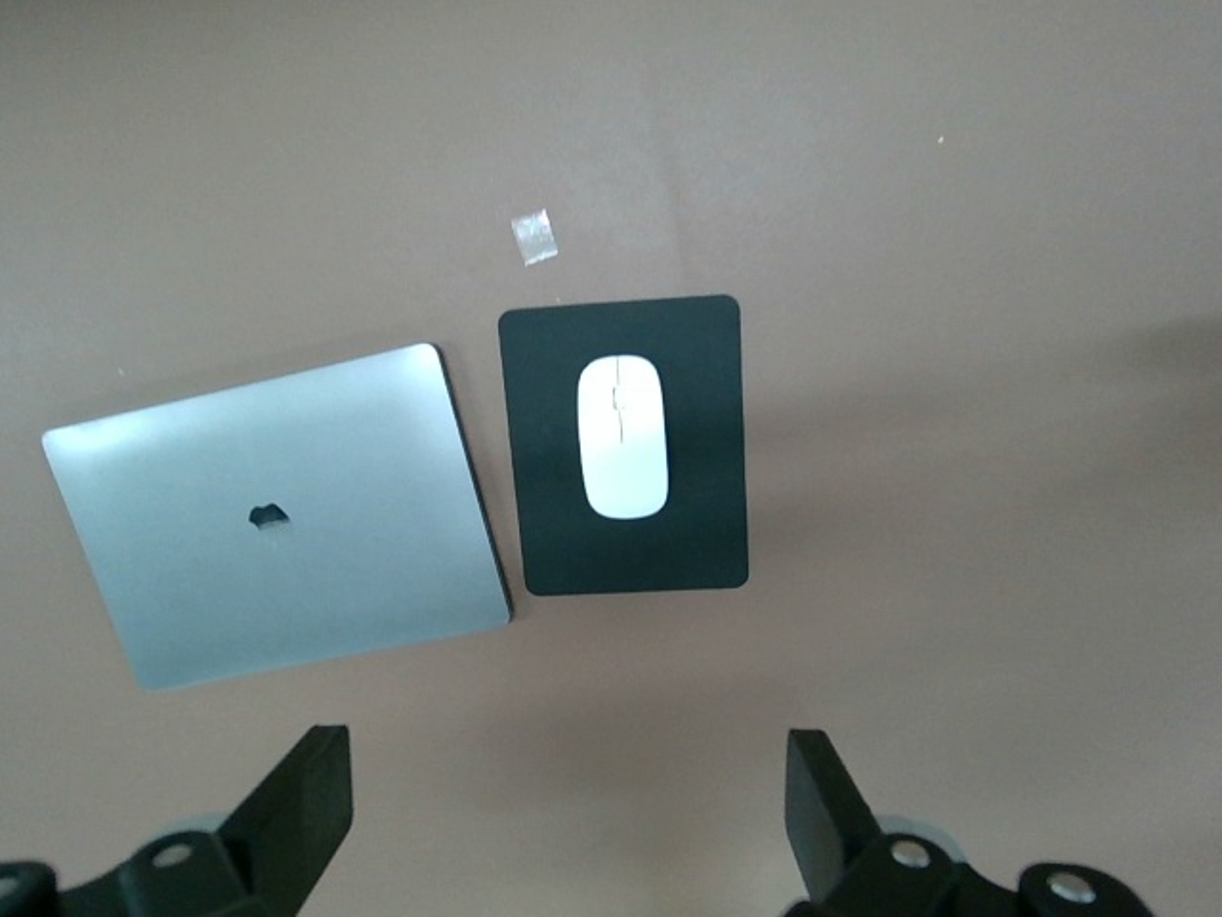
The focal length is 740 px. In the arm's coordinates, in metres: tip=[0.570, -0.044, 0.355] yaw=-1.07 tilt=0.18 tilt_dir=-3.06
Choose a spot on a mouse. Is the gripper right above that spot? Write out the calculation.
Mouse: pixel (623, 438)
Where the gripper would land: (639, 426)
Offset right in the picture ≈ -0.012 m
Offset up in the picture ≈ -0.009 m
Picture right, in the arm's axes = (cos(yaw), sin(yaw)) = (cos(-1.07), sin(-1.07)) = (0.480, -0.877)
Picture up, in the arm's axes = (-sin(yaw), cos(yaw)) = (0.877, 0.480)
Move = offset right × picture right + offset up × picture up = -0.012 × (0.480, -0.877) + (-0.009) × (0.877, 0.480) = (-0.014, 0.006) m
Goal = tip + move = (0.570, -0.044) + (-0.014, 0.006) = (0.556, -0.038) m
Distance to move = √((-0.014)² + 0.006²) = 0.015 m
Lined up (within 0.02 m)? 0.015 < 0.02, so yes
